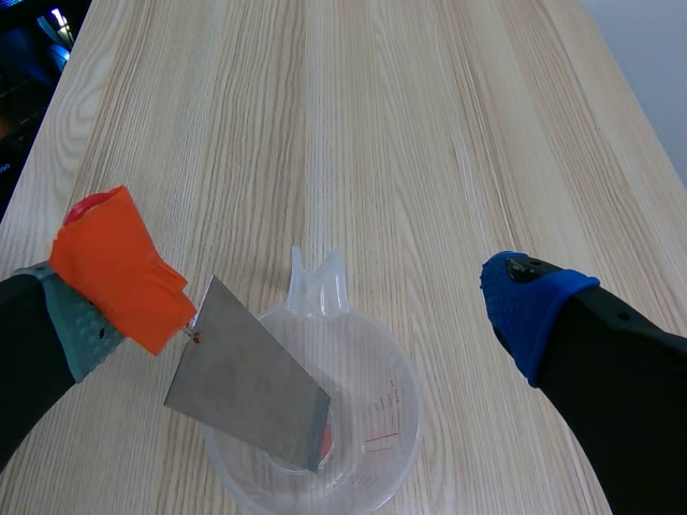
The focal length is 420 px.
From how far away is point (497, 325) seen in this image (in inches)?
4.27

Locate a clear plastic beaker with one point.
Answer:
(399, 427)

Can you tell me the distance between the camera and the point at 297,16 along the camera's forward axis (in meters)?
0.438

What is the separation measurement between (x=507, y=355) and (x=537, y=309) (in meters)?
0.224

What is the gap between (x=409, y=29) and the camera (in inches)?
18.31

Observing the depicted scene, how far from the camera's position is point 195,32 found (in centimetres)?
39.6

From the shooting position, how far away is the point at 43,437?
0.220 metres

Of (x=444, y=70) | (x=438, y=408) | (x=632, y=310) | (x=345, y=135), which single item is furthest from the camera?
(x=444, y=70)

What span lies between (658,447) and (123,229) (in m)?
0.104

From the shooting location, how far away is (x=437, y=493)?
9.64 inches

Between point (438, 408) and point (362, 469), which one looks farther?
point (438, 408)

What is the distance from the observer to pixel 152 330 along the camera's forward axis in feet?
0.308

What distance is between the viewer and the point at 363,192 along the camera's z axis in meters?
0.342

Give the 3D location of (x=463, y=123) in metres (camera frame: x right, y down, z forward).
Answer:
(0.110, -0.128, 0.407)

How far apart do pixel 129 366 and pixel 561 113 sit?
466 millimetres

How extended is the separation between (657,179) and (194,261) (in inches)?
17.79

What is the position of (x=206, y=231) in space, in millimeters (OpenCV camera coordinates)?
(-102, -17, 298)

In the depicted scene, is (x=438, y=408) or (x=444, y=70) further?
(x=444, y=70)

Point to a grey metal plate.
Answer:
[252,391]
